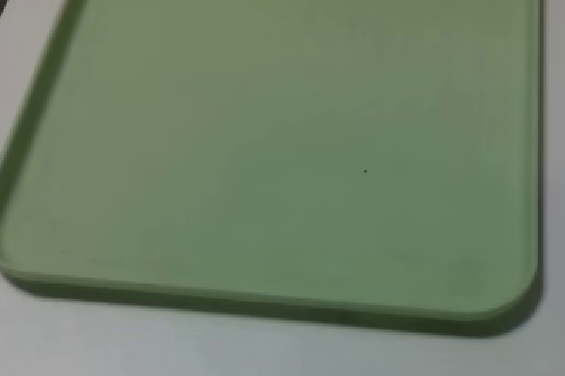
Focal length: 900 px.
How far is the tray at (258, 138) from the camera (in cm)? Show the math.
Actual size ≈ 26.8 cm
Edge pixels: (6, 147), (537, 147)
Size in the image = 537 - 6 = 531 px
Depth = focal length × actual size / size in the image = 900 × 26.8 / 531 = 45.4 cm
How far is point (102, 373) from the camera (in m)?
0.396
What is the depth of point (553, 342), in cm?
40.6
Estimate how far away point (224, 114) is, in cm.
47.4
